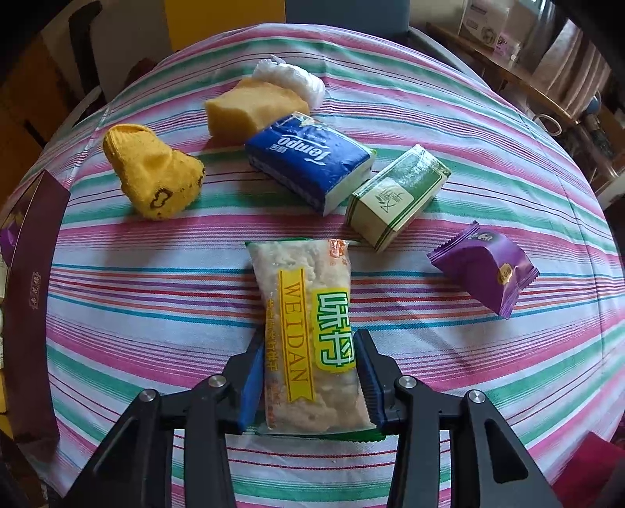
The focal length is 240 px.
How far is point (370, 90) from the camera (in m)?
0.205
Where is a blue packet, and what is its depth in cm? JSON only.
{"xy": [320, 163], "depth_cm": 13.4}
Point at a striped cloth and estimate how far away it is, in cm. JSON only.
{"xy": [150, 304], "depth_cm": 13.2}
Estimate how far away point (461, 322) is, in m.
0.127
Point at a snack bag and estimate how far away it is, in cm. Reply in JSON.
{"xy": [313, 394], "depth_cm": 9.5}
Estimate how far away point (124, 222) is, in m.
0.153
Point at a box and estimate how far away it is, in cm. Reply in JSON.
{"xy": [387, 203], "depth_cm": 12.1}
